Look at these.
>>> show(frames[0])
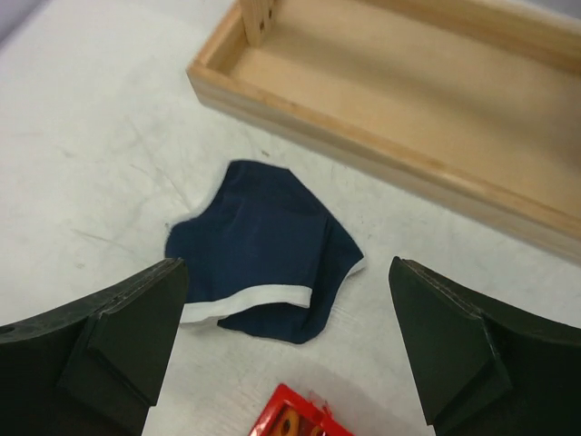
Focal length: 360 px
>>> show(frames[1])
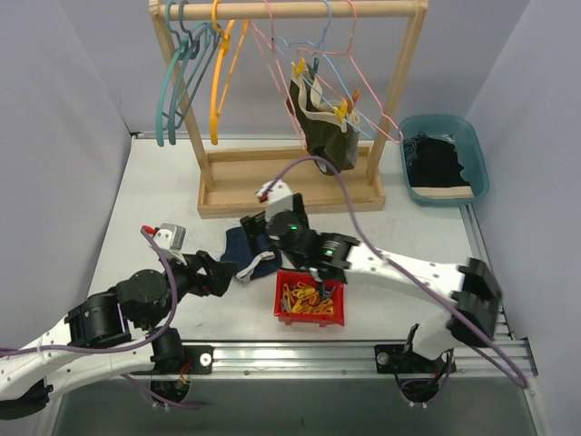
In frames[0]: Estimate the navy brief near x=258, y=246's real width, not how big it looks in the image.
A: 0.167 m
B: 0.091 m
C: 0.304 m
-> A: 0.167 m
